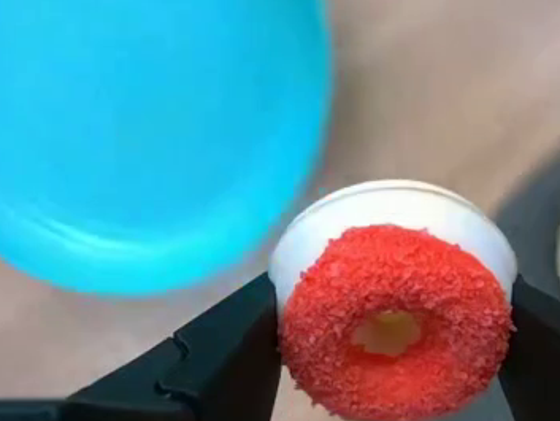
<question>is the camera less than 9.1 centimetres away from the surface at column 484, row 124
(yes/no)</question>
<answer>No</answer>
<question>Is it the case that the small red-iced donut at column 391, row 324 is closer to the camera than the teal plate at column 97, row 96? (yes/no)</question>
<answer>Yes</answer>
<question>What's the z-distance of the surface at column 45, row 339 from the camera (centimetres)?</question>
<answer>28.8 centimetres or so.</answer>
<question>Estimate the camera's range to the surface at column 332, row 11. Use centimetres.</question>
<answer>Around 21.4 centimetres.</answer>
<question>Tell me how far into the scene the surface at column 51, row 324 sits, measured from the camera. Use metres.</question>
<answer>Close to 0.285 metres.</answer>
